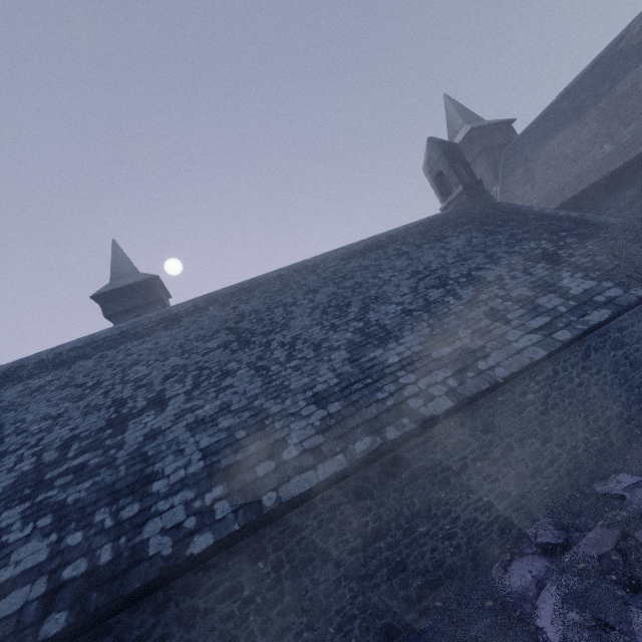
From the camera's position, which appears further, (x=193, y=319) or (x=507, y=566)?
(x=193, y=319)

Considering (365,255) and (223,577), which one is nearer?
(223,577)

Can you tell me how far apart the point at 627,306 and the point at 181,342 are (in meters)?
12.3

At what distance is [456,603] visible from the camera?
502cm

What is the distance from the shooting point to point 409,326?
28.6 feet

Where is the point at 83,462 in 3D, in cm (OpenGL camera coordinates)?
(-494, -296, -669)

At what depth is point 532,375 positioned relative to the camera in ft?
23.4

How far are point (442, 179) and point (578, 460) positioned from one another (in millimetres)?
14585

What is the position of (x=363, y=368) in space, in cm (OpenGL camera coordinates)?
(101, -113, -764)

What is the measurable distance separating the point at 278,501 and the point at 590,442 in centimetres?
683

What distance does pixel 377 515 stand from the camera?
5.72 m

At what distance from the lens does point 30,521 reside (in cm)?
577

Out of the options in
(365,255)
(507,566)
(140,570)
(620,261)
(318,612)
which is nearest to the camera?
(140,570)

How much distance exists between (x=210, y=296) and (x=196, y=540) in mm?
8868

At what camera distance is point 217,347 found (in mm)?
9469

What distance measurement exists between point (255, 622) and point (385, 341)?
5.97 meters

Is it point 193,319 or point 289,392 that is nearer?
point 289,392

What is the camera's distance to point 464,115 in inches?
968

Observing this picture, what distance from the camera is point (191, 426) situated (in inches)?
275

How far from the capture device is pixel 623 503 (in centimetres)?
584

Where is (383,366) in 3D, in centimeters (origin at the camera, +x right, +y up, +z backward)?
(148, -108, -759)

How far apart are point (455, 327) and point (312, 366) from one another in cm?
388

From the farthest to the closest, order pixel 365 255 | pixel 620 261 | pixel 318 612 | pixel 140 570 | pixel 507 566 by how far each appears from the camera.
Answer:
pixel 365 255
pixel 620 261
pixel 507 566
pixel 318 612
pixel 140 570
